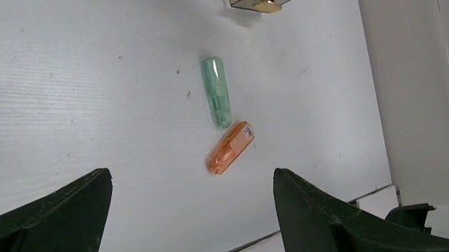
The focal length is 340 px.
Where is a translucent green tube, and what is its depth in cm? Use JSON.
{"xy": [211, 65], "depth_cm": 39.6}
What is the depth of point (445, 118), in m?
0.675
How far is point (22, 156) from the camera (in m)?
0.254
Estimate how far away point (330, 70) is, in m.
0.621
